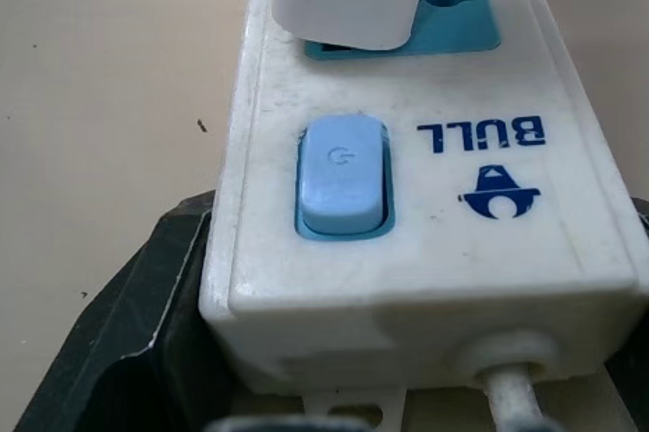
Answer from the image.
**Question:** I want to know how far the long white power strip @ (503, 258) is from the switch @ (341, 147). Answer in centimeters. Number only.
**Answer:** 2.4

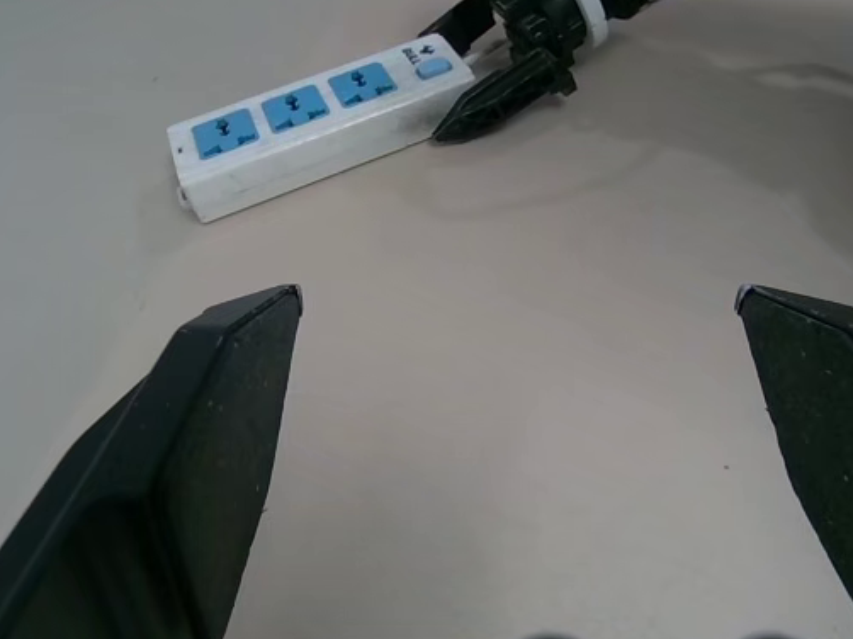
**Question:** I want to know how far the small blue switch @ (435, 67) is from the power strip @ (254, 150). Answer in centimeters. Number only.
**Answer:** 11.5

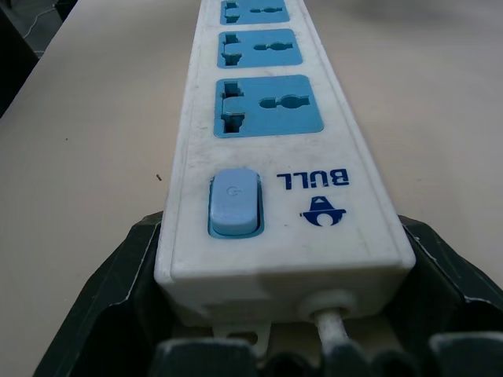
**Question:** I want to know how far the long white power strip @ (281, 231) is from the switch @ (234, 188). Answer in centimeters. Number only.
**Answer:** 1.4

